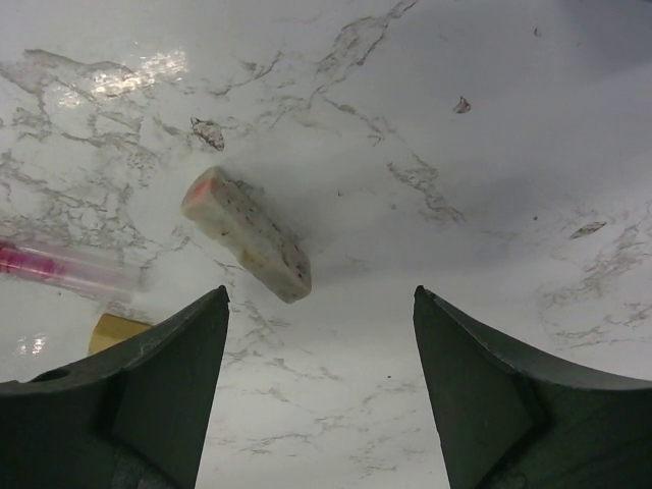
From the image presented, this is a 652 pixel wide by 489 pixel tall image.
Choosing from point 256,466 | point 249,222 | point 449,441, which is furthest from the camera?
point 256,466

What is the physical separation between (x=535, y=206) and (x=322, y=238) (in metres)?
0.08

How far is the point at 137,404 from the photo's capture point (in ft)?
0.26

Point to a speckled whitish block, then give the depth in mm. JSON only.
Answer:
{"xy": [250, 236], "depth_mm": 132}

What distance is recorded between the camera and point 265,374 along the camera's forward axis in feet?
0.68

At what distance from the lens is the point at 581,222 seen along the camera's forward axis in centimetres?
15.8

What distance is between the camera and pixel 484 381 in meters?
0.09

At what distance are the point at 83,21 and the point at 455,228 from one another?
0.14 m

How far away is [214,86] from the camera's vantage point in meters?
0.12

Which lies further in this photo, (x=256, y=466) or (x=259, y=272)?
(x=256, y=466)

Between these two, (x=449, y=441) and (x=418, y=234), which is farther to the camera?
(x=418, y=234)

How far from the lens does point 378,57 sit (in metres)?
0.12

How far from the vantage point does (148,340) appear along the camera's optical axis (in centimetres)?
9.7

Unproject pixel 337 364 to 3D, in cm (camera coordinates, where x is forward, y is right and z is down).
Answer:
(20.6, 0.7, 6.1)

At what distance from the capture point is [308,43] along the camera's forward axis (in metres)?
0.11

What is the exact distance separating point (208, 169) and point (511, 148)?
0.343 feet

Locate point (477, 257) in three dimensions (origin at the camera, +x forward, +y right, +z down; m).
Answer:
(0.167, 0.064, 0.005)

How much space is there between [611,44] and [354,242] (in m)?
0.10
